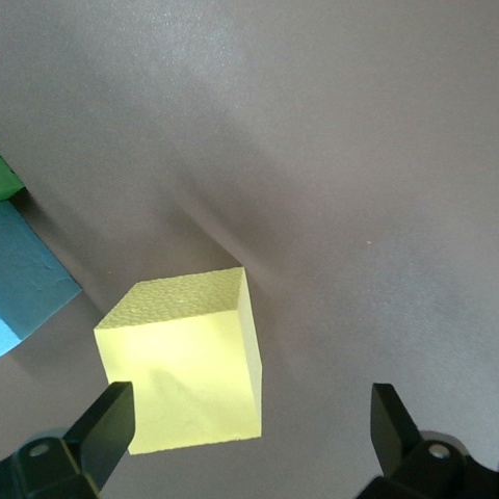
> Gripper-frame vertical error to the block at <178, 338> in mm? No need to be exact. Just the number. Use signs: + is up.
27
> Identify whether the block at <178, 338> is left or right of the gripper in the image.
left
